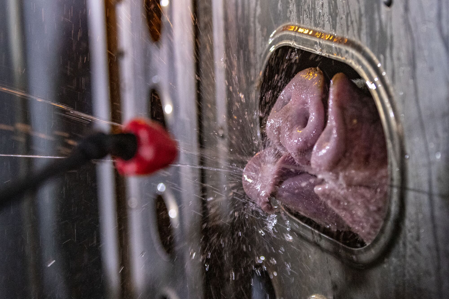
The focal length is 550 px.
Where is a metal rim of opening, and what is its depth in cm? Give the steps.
Pixel: (386, 117)
Opposite edges: (327, 33), (381, 252)
Size in pixels = sqrt((381 - 327)^2 + (252 - 33)^2) = 226 px
True size: about 17.3 cm
Depth = focal length * true size / size in pixels = 550 * 17.3 / 226 = 42.1 cm
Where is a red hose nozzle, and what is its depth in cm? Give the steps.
Pixel: (148, 148)
Opposite edges: (132, 175), (161, 125)
Size in pixels = sqrt((161 - 132)^2 + (175 - 125)^2) = 58 px
True size: about 3.8 cm
Depth = focal length * true size / size in pixels = 550 * 3.8 / 58 = 36.0 cm
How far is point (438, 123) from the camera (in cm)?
35.8
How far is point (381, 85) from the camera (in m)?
0.396
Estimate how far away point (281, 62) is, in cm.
57.2
